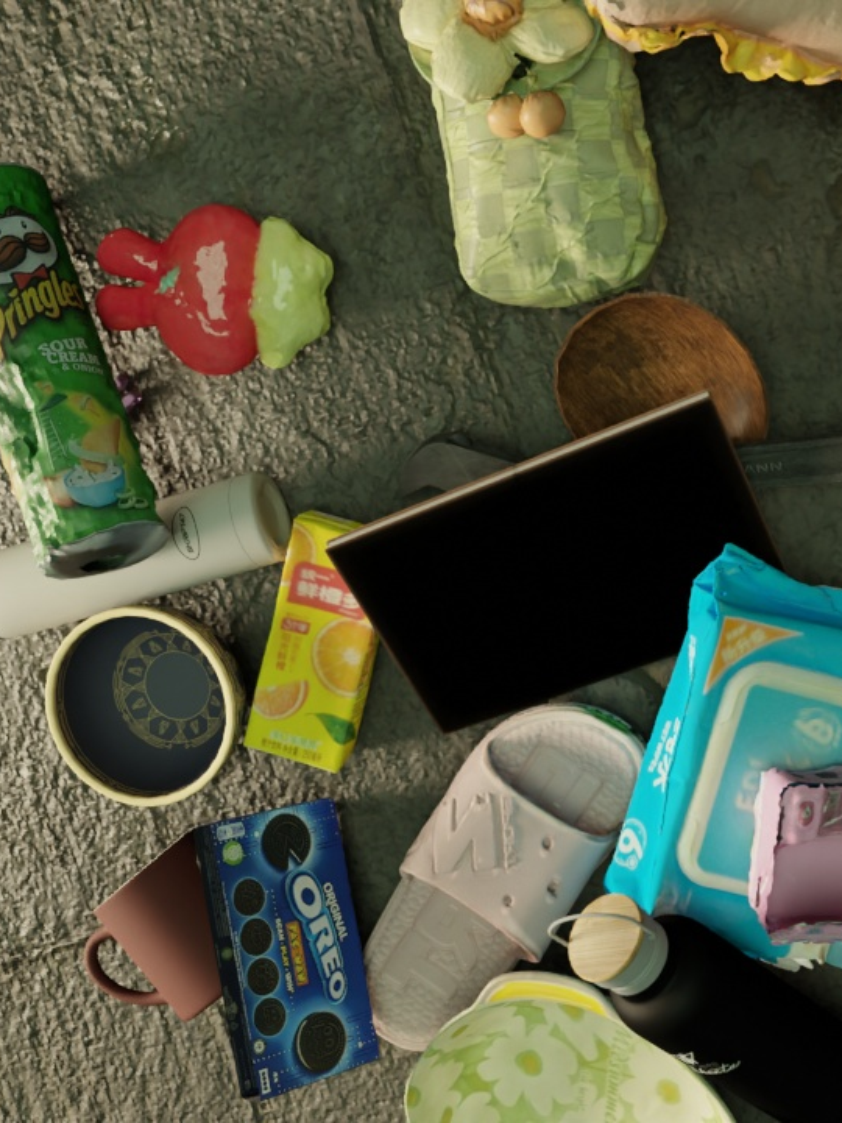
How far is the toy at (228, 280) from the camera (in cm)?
77.8
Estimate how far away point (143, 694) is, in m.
0.784
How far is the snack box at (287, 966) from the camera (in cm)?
79.5
